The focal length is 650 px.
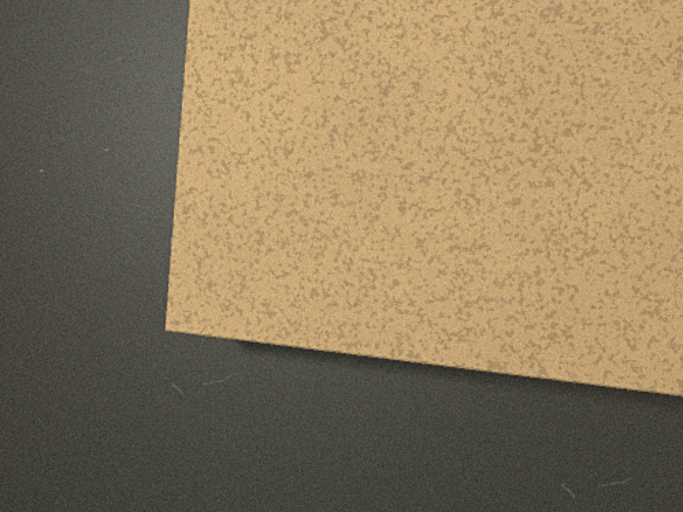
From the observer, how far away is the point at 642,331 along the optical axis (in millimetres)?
217

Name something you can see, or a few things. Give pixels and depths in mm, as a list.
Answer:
- box (500,156): 224 mm

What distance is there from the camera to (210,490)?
305 mm

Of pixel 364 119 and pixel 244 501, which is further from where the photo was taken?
pixel 244 501

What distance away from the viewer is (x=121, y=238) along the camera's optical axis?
0.308 meters

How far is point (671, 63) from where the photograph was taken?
0.212 meters

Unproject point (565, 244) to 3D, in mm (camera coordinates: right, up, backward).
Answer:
(77, 4, -221)

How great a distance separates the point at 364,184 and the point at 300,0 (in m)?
0.070

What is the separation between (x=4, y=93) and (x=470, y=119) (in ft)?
0.742

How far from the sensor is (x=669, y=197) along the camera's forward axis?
0.214 m

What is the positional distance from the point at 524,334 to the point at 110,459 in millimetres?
207

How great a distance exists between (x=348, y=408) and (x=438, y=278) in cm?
9.1

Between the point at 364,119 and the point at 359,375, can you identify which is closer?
the point at 364,119

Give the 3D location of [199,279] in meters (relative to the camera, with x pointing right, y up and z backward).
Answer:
(-0.053, -0.009, -0.247)

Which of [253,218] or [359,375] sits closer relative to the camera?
[253,218]

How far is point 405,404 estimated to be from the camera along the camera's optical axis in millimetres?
285

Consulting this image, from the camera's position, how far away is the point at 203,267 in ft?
0.808

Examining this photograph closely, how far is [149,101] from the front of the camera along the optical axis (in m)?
0.303
